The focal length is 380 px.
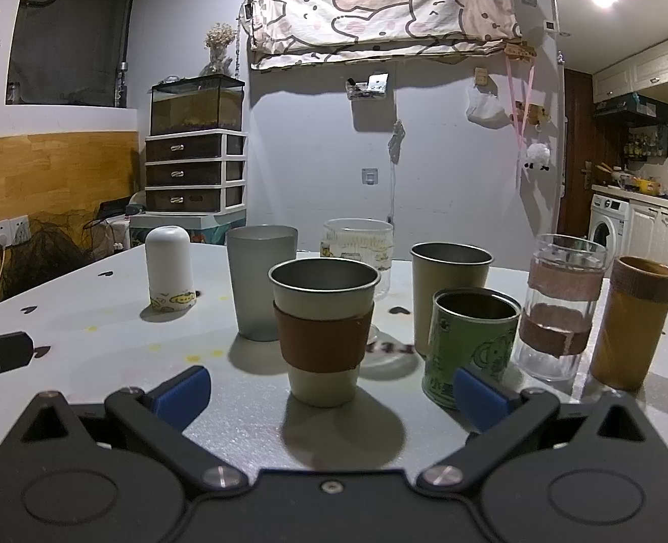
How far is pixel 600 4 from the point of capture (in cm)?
128.2

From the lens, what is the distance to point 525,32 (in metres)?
0.98

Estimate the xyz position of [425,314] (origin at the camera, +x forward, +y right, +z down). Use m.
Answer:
(0.353, 0.087, 0.041)

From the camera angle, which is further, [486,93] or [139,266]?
[486,93]

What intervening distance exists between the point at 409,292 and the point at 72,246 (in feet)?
3.06

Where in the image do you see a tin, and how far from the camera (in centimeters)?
(472, 344), 26.3 centimeters

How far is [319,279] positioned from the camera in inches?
12.53

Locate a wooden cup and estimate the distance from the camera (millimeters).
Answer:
[634,324], 264 millimeters

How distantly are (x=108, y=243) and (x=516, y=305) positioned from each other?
4.241 feet

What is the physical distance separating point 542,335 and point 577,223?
3245 mm

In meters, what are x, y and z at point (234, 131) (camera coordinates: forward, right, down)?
(1.214, -0.347, -0.487)

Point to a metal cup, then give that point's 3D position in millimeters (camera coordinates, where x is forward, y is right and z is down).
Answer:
(449, 279), at (324, 103, 7)

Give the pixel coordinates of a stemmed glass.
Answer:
(358, 243)

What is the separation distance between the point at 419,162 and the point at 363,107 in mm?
273

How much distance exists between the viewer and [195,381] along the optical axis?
11.6 cm

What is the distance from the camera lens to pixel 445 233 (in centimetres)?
127.1

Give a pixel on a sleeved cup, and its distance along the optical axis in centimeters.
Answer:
(323, 332), 25.9 centimeters

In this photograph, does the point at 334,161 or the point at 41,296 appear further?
the point at 334,161

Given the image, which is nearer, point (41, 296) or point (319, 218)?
point (41, 296)

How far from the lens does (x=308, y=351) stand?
0.875 feet

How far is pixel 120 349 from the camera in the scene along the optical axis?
1.170 feet

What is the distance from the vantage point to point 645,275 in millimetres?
248
